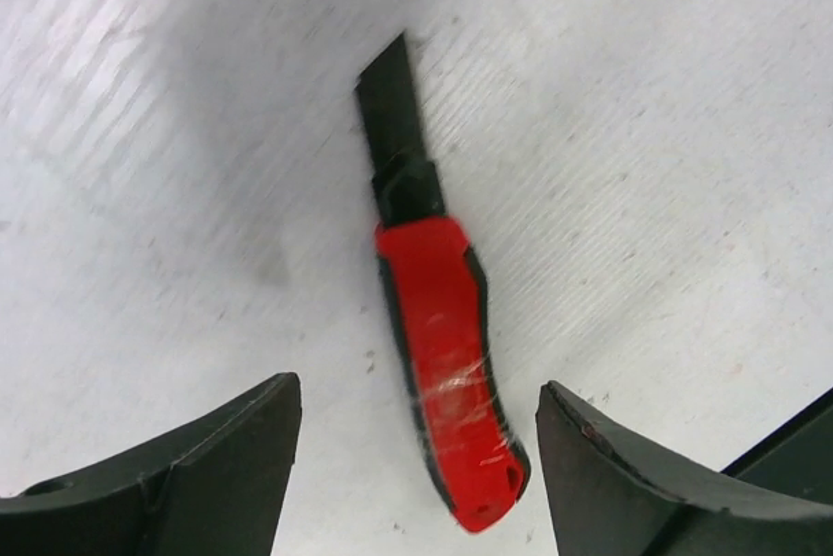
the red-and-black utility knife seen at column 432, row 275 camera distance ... 7 inches
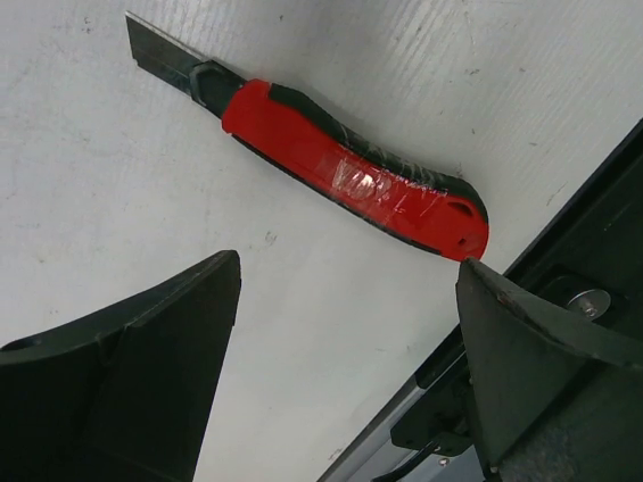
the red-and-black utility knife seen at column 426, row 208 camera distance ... 8 inches
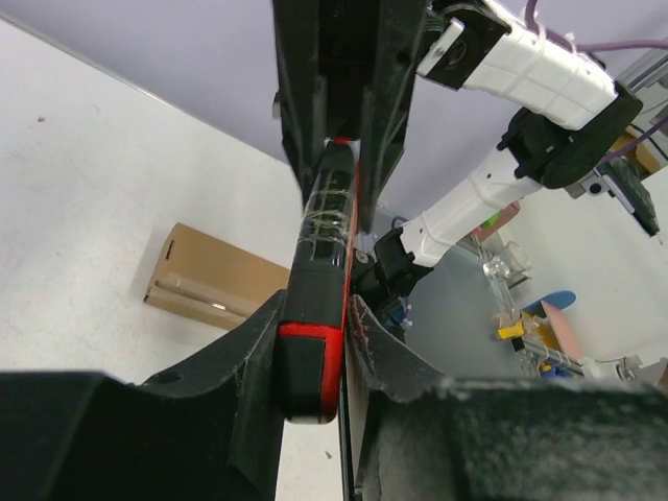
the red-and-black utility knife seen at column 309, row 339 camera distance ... 4 inches
